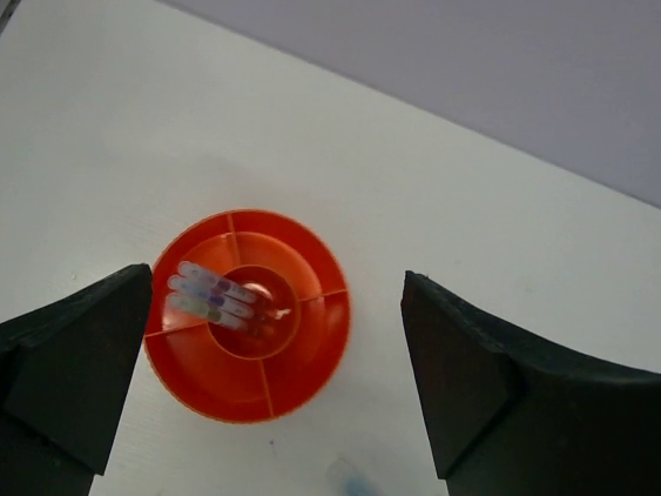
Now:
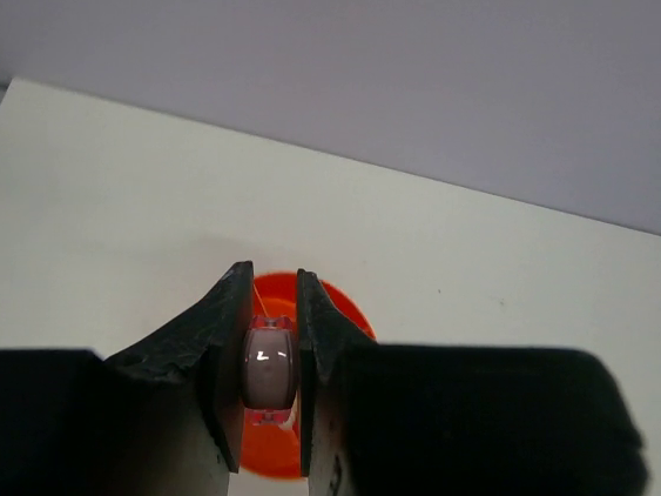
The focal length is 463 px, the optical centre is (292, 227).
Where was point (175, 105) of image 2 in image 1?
[207, 8]
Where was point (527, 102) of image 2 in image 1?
[613, 60]
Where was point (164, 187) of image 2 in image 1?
[181, 97]
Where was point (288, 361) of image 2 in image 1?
moved
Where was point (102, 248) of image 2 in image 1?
[106, 150]
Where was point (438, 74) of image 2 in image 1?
[501, 8]
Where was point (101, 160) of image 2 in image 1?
[122, 58]
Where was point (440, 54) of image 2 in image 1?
out of view
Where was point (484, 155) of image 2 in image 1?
[550, 118]
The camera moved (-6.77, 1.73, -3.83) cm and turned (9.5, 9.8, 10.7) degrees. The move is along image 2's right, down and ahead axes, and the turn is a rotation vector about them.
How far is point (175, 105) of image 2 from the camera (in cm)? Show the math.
In image 1: (207, 8)
Lens distortion: small
With the camera's turn undone = (207, 8) rotated by (-9.5, -9.8, -10.7) degrees = (97, 113)
Shift in x = 97 − 175 = -78 px
Pixels from centre = 97 − 292 = -195 px
Depth = (focal length × move right − pixels from centre × move ahead) ÷ shift = (463 × (-6.77) − (-195) × (-3.83)) ÷ (-78) = (-3134.51 − 746.85) ÷ (-78) = -3881.36 ÷ (-78) = 49.8 cm
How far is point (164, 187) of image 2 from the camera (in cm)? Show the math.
In image 1: (181, 97)
Lens distortion: small
With the camera's turn undone = (181, 97) rotated by (-9.5, -9.8, -10.7) degrees = (81, 202)
Shift in x = 81 − 164 = -83 px
Pixels from centre = 81 − 292 = -211 px
Depth = (focal length × move right − pixels from centre × move ahead) ÷ shift = (463 × (-6.77) − (-211) × (-3.83)) ÷ (-83) = (-3134.51 − 808.13) ÷ (-83) = -3942.64 ÷ (-83) = 47.5 cm
